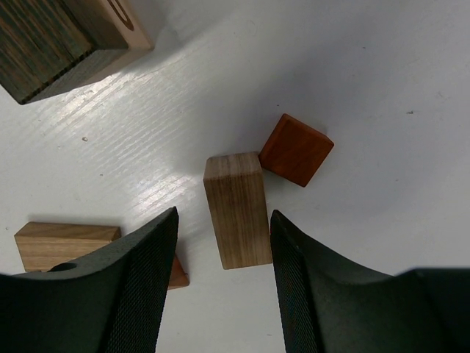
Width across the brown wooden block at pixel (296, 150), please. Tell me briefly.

Just about 3.2 cm.

